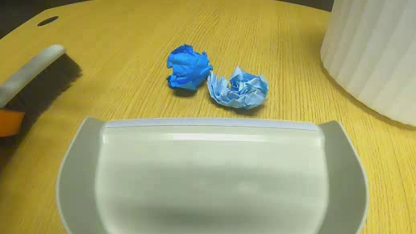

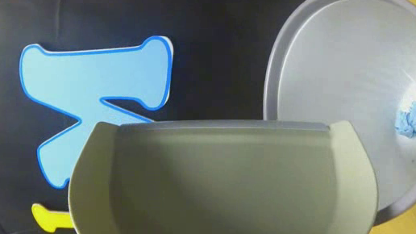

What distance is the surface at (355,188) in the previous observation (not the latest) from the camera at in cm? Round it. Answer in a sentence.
The distance from the camera to the surface at (355,188) in the previous observation (not the latest) is 14cm.
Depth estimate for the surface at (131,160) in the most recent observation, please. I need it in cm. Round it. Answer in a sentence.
The picture puts the surface at (131,160) in the most recent observation at a depth of 14cm.
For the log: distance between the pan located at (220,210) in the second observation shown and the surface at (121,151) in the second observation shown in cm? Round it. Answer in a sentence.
A straight line from the pan located at (220,210) in the second observation shown to the surface at (121,151) in the second observation shown would be 7cm long.
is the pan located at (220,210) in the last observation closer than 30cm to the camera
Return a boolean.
True
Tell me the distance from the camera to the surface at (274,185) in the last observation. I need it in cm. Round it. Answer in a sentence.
The distance from the camera to the surface at (274,185) in the last observation is 13cm.
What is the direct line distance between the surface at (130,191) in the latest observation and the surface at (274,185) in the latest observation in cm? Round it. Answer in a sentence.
The distance of the surface at (130,191) in the latest observation from the surface at (274,185) in the latest observation is about 8cm.
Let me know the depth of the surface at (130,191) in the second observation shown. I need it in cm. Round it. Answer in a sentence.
The distance from the camera to the surface at (130,191) in the second observation shown is 13cm.
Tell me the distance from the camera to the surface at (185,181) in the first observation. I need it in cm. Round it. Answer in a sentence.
The distance between the lens and the surface at (185,181) in the first observation is 17cm.
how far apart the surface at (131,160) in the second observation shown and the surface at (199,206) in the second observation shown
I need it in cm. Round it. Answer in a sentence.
Taking depth into account, the surface at (131,160) in the second observation shown and the surface at (199,206) in the second observation shown are 5cm apart.
